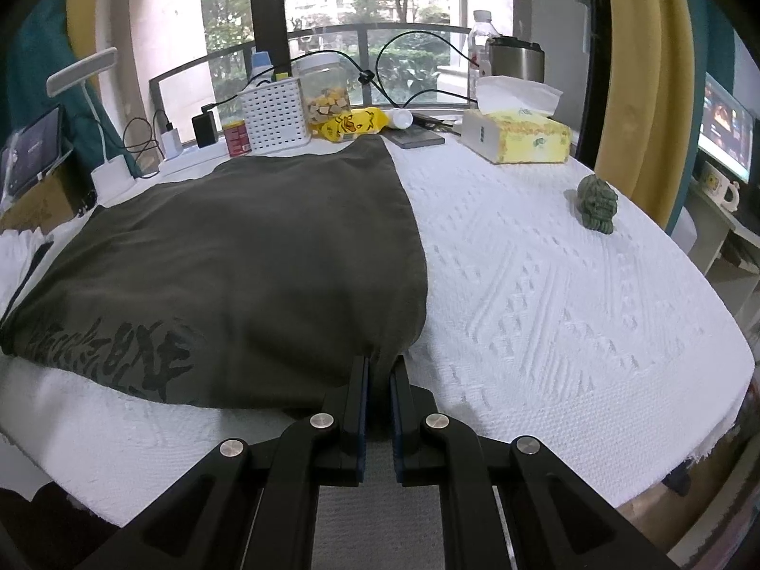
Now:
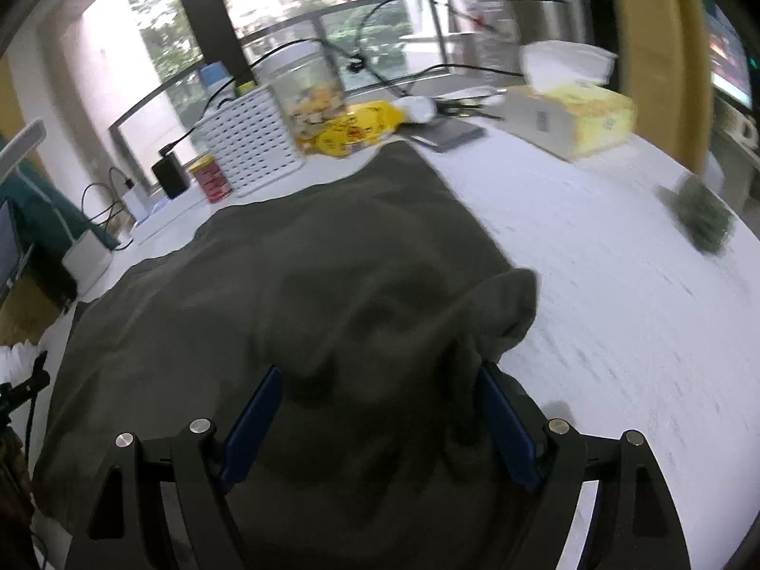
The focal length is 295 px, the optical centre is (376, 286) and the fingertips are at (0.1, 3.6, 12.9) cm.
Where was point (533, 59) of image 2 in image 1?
[485, 89]
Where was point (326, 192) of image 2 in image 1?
[314, 156]
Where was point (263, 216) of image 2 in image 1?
[265, 164]
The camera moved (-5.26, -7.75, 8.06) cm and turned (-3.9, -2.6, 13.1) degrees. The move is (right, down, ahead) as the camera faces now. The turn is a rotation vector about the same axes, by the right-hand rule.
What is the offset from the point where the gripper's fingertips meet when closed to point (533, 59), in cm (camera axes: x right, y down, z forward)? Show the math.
Same point in image 1: (485, 89)
Lens distortion: too large to triangulate
Depth by eye ≈ 16.6 cm
Right of the camera ≈ 13.2 cm
Down from the camera ≈ -19.1 cm
Offset = (right, down, depth) − fingertips = (13.2, -19.1, 16.6) − (0.1, 3.6, 12.9) = (13.1, -22.7, 3.7) cm
Between the fingers? no
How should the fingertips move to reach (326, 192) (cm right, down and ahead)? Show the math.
Same point in image 1: (314, 156)
Lens distortion: too large to triangulate
Depth by eye ≈ 23.2 cm
Right of the camera ≈ -4.1 cm
Down from the camera ≈ -7.7 cm
Offset = (right, down, depth) − fingertips = (-4.1, -7.7, 23.2) − (0.1, 3.6, 12.9) = (-4.2, -11.3, 10.3) cm
Between the fingers? no
